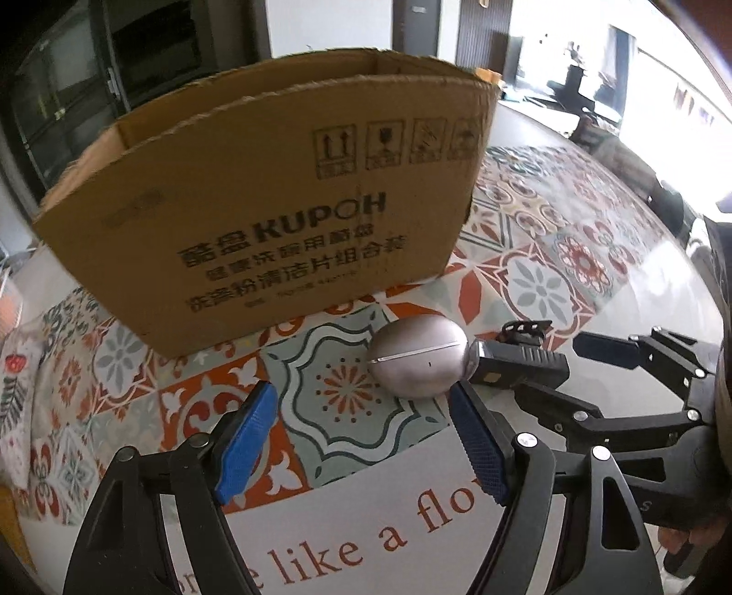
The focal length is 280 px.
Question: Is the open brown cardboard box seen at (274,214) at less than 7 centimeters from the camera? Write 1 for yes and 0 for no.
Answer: 0

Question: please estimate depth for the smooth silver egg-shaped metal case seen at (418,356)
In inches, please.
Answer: roughly 6.1 inches

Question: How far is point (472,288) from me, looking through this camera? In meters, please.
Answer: roughly 0.214 meters

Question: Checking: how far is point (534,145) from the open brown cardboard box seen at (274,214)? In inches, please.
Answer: roughly 21.4 inches

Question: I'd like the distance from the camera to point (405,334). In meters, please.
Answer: roughly 0.164 meters

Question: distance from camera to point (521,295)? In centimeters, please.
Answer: roughly 21.1 centimeters

